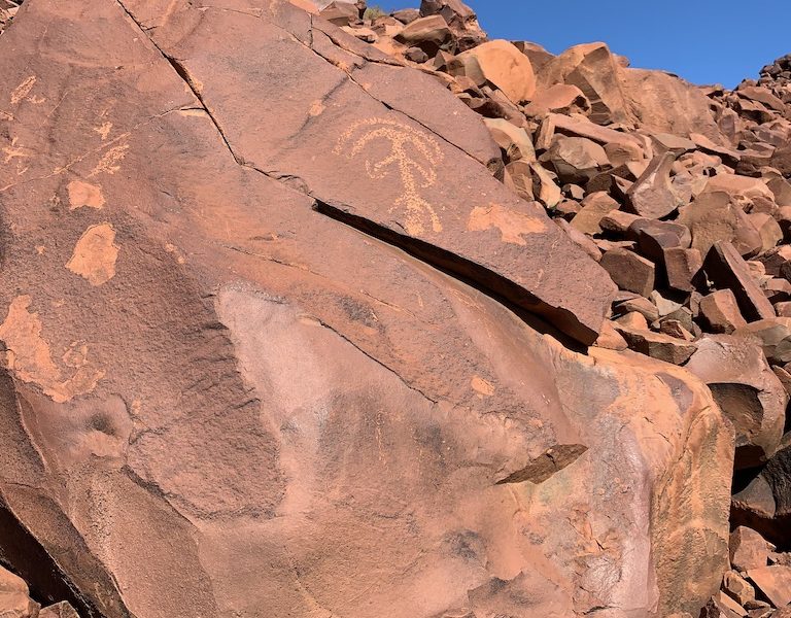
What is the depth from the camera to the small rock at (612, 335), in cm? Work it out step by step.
Opposite edges: (599, 333), (628, 346)
True size parallel to the image plane ~ 13.3 cm
Size in the image = sqrt((628 - 599)**2 + (346 - 333)**2) = 32 px
Focal length ~ 710 px
Depth = focal length * true size / size in the image = 710 * 13.3 / 32 = 295.1 cm
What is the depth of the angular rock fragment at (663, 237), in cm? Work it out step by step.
Opposite edges: (629, 235), (690, 235)
True size parallel to the image plane ~ 34.2 cm
Size in the image = 690 - 629 = 61 px
Depth = focal length * true size / size in the image = 710 * 34.2 / 61 = 398.1 cm
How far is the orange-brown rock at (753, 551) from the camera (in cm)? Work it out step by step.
Opposite edges: (745, 526), (745, 571)
True size parallel to the image plane ~ 16.6 cm
Size in the image = 571 - 526 = 45 px
Depth = focal length * true size / size in the image = 710 * 16.6 / 45 = 261.9 cm
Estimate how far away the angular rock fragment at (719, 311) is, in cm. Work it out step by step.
Opposite edges: (711, 292), (730, 333)
True size parallel to the image plane ~ 23.0 cm
Size in the image = sqrt((730 - 711)**2 + (333 - 292)**2) = 45 px
Depth = focal length * true size / size in the image = 710 * 23.0 / 45 = 362.9 cm
